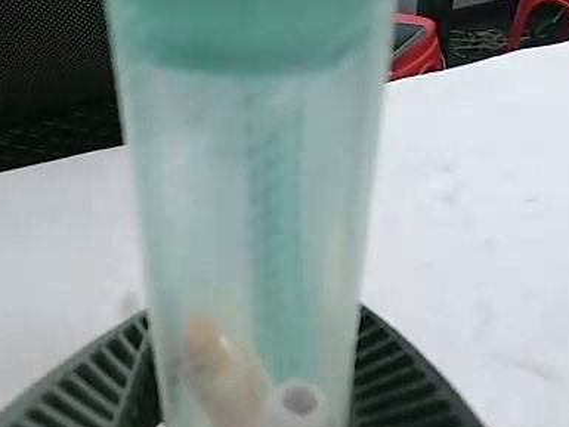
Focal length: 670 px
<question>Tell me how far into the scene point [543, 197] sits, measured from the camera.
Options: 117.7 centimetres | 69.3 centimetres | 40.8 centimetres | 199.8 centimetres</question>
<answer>40.8 centimetres</answer>
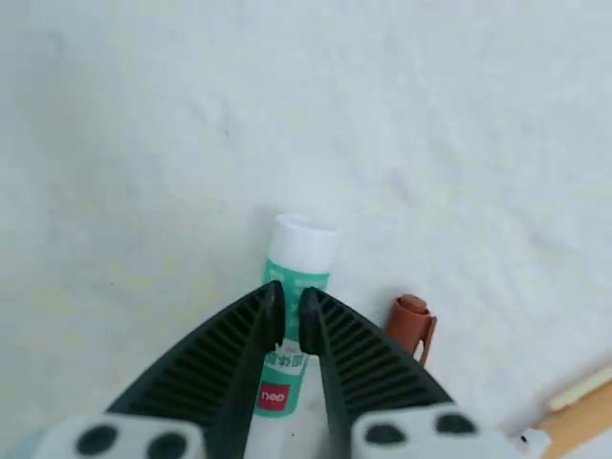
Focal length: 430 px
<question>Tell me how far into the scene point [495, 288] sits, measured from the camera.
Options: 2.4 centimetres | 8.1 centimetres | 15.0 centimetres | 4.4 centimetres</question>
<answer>15.0 centimetres</answer>
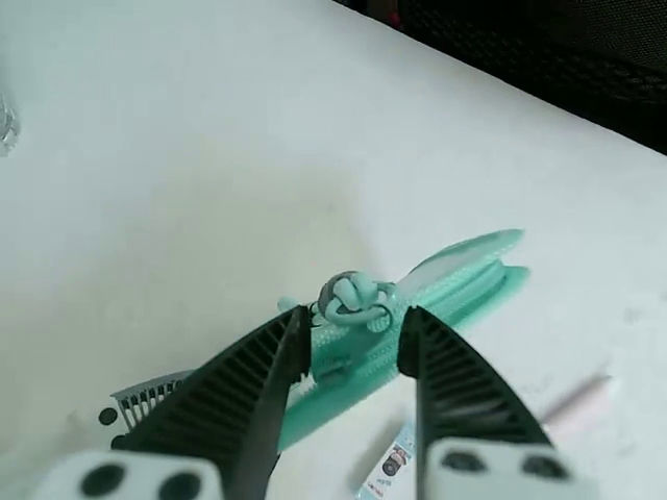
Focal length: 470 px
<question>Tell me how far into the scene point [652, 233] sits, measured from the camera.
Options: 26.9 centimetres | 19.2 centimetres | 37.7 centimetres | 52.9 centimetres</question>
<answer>37.7 centimetres</answer>
